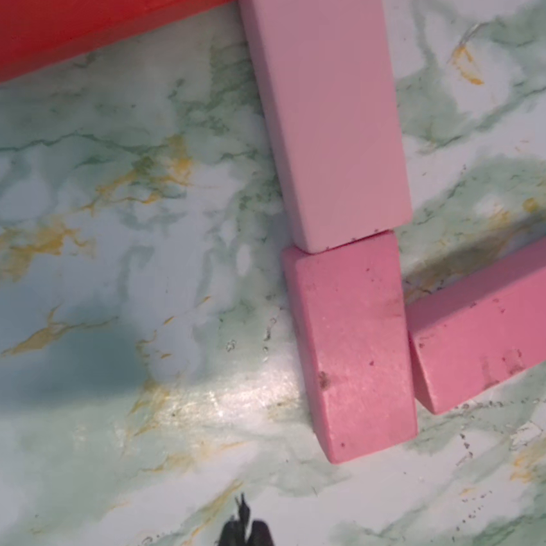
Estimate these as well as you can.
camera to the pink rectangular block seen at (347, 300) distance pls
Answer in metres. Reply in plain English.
The pink rectangular block seen at (347, 300) is at a depth of 0.116 m.
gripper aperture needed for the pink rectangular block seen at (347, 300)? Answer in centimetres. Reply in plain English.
A grasp on the pink rectangular block seen at (347, 300) requires a jaw opening of about 3.1 cm.
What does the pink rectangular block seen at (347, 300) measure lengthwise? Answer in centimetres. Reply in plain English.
A ruler laid along the pink rectangular block seen at (347, 300) would read about 6.1 cm.
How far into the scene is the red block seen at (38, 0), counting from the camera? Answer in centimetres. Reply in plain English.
The camera is separated from the red block seen at (38, 0) by 8.8 cm.
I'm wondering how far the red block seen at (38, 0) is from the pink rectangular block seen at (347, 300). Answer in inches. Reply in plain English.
Measured in 3D, the distance from the pink rectangular block seen at (347, 300) to the red block seen at (38, 0) is 3.8 in.
